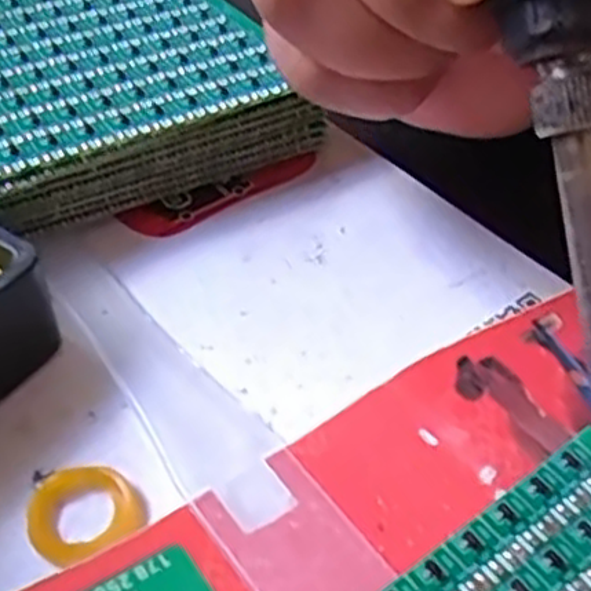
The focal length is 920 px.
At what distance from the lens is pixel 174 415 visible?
17.2 cm

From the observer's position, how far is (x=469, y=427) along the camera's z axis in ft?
0.547

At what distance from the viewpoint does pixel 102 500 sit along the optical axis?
0.521ft

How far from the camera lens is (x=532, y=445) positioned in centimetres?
16.5

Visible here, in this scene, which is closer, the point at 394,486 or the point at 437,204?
the point at 394,486

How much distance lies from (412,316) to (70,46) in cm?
11.1

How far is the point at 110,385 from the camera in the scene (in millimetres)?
177

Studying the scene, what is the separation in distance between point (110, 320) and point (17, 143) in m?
0.044

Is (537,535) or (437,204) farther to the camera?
(437,204)

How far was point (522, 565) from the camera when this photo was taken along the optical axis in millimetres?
148

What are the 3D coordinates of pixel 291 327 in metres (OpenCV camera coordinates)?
(-0.001, 0.006, 0.190)

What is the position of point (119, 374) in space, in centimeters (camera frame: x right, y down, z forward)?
(-3.5, 1.5, 17.9)

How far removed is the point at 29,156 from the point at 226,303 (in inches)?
2.05

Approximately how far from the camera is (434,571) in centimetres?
14.5

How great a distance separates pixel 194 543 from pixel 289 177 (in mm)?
106

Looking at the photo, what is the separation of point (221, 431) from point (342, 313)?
41mm

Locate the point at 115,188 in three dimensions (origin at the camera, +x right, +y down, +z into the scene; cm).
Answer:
(-4.1, -2.5, 20.6)

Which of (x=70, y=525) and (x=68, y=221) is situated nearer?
(x=70, y=525)

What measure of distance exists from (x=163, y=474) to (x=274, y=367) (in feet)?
0.105

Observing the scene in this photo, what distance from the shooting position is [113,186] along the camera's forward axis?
20.5 cm

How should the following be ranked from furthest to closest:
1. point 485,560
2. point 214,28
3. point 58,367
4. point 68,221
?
point 214,28
point 68,221
point 58,367
point 485,560

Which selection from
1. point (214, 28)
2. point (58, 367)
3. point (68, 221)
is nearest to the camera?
point (58, 367)

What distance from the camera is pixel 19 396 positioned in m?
0.175
